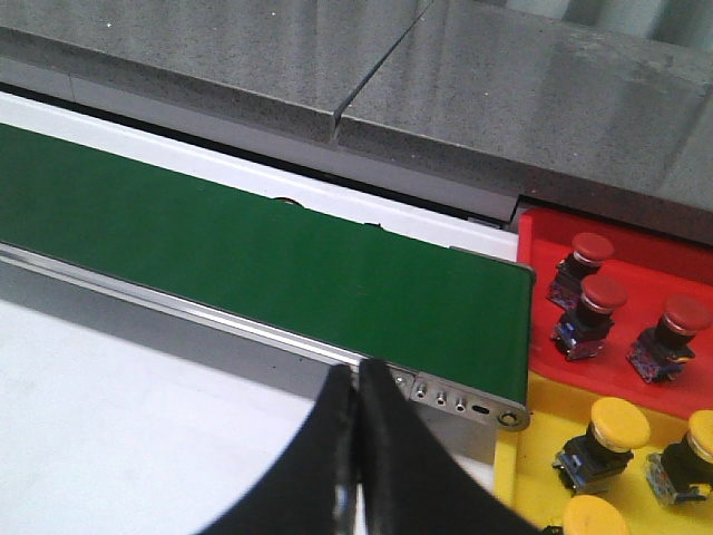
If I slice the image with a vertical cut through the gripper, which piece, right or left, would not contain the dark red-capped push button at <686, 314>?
left

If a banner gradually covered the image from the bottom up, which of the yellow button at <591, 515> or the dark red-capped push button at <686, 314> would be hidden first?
the yellow button

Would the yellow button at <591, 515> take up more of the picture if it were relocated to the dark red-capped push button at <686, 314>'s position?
no

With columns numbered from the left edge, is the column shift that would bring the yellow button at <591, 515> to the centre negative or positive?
negative

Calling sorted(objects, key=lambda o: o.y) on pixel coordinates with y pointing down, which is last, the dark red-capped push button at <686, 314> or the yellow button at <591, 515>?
the yellow button

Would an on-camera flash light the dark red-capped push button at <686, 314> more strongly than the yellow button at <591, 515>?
no

